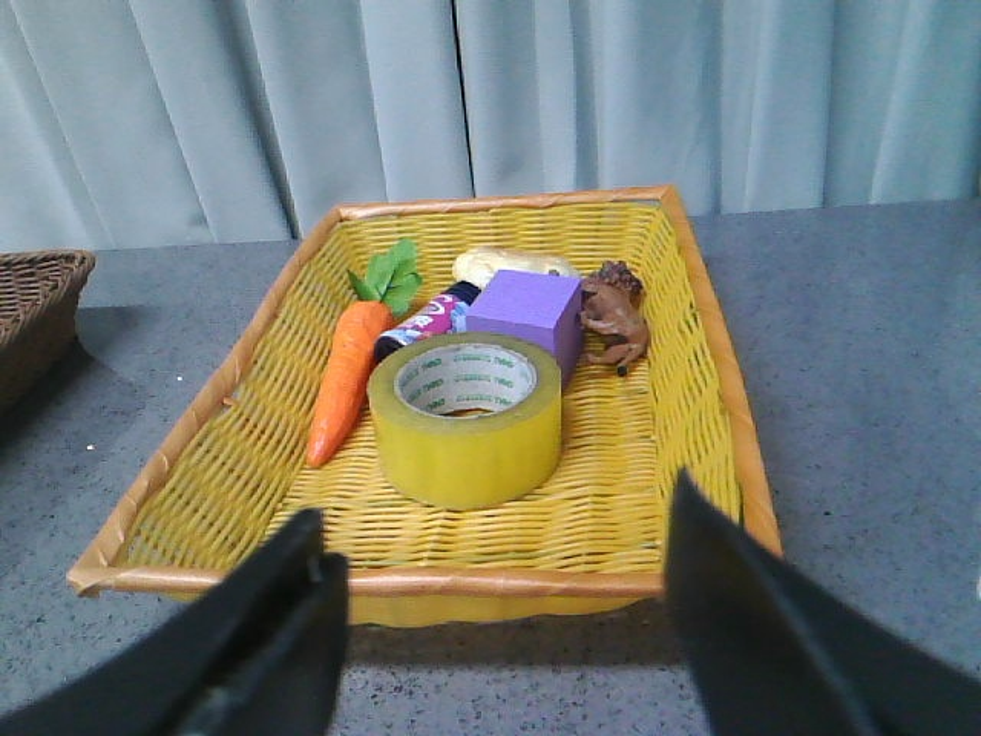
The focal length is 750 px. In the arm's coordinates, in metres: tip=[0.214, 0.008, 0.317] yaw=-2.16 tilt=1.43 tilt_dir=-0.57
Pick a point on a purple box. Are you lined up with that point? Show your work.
Purple box: pixel (524, 318)
Going straight down, the gripper lands: below the image
Offset right in the image: about 0.003 m
Offset up in the image: about 0.338 m
Image right, in the arm's axes = (cos(yaw), sin(yaw)) = (cos(-2.16), sin(-2.16)) = (-0.556, -0.831)
Image up, in the arm's axes = (-sin(yaw), cos(yaw)) = (0.831, -0.556)
Move = offset right * image right + offset up * image up = 0.003 * (-0.556, -0.831) + 0.338 * (0.831, -0.556) = (0.279, -0.190) m
Goal = tip + move = (0.214, 0.008) + (0.279, -0.190) = (0.493, -0.182) m
Distance to move = sqrt(0.279^2 + (-0.190)^2) = 0.338 m
Lined up (within 0.02 m)? 0.338 >= 0.02, so no
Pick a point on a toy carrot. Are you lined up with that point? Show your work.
Toy carrot: pixel (345, 376)
Going straight down, the gripper lands: below the image
Offset right in the image: about -0.117 m
Offset up in the image: about 0.335 m
Image right, in the arm's axes = (cos(yaw), sin(yaw)) = (cos(-2.16), sin(-2.16)) = (-0.556, -0.831)
Image up, in the arm's axes = (-sin(yaw), cos(yaw)) = (0.831, -0.556)
Move = offset right * image right + offset up * image up = -0.117 * (-0.556, -0.831) + 0.335 * (0.831, -0.556) = (0.343, -0.089) m
Goal = tip + move = (0.214, 0.008) + (0.343, -0.089) = (0.557, -0.081) m
Distance to move = sqrt(0.343^2 + (-0.089)^2) = 0.354 m
Lined up (within 0.02 m)? 0.354 >= 0.02, so no
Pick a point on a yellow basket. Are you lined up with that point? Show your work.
Yellow basket: pixel (232, 483)
Going straight down, the gripper lands: below the image
Offset right in the image: about -0.161 m
Offset up in the image: about 0.232 m
Image right, in the arm's axes = (cos(yaw), sin(yaw)) = (cos(-2.16), sin(-2.16)) = (-0.556, -0.831)
Image up, in the arm's axes = (-sin(yaw), cos(yaw)) = (0.831, -0.556)
Move = offset right * image right + offset up * image up = -0.161 * (-0.556, -0.831) + 0.232 * (0.831, -0.556) = (0.282, 0.005) m
Goal = tip + move = (0.214, 0.008) + (0.282, 0.005) = (0.496, 0.013) m
Distance to move = sqrt(0.282^2 + 0.005^2) = 0.282 m
Lined up (within 0.02 m)? 0.282 >= 0.02, so no
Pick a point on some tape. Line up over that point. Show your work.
Tape: pixel (468, 422)
Going straight down, the gripper lands: below the image
Offset right in the image: about -0.031 m
Offset up in the image: about 0.241 m
Image right, in the arm's axes = (cos(yaw), sin(yaw)) = (cos(-2.16), sin(-2.16)) = (-0.556, -0.831)
Image up, in the arm's axes = (-sin(yaw), cos(yaw)) = (0.831, -0.556)
Move = offset right * image right + offset up * image up = -0.031 * (-0.556, -0.831) + 0.241 * (0.831, -0.556) = (0.218, -0.108) m
Goal = tip + move = (0.214, 0.008) + (0.218, -0.108) = (0.432, -0.100) m
Distance to move = sqrt(0.218^2 + (-0.108)^2) = 0.243 m
Lined up before the move (within 0.02 m)? 0.243 >= 0.02, so no
